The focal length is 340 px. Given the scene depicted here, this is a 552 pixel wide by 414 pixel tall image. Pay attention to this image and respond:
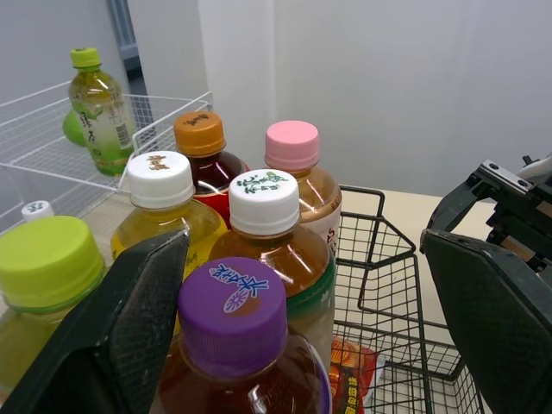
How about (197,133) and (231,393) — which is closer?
(231,393)

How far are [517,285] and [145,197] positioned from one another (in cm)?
14.1

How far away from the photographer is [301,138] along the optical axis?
7.24 inches

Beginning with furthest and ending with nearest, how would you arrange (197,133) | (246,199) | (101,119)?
(101,119)
(197,133)
(246,199)

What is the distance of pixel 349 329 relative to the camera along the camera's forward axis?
383 millimetres

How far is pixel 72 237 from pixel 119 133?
35.5cm

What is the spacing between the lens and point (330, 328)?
0.188m

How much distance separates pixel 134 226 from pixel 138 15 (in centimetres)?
87.7

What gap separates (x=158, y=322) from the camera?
2.92 inches

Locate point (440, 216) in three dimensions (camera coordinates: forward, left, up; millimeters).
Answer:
(201, -98, -6)

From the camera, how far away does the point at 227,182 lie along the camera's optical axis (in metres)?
0.216

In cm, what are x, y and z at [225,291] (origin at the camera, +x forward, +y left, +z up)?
(8.8, 1.3, -2.2)

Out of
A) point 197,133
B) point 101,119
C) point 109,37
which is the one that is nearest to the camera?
point 197,133

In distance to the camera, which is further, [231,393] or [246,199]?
[246,199]

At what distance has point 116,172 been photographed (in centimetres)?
45.5

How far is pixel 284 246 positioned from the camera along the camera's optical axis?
0.494ft

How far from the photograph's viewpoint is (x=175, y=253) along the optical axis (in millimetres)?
87

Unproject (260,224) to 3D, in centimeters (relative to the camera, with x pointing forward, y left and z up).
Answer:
(13.9, 0.7, -0.7)

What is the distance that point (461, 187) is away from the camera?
216mm

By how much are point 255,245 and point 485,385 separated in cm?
9.6

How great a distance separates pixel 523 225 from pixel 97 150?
46.1cm

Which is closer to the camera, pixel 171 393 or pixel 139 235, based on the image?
pixel 171 393

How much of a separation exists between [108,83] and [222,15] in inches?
22.92
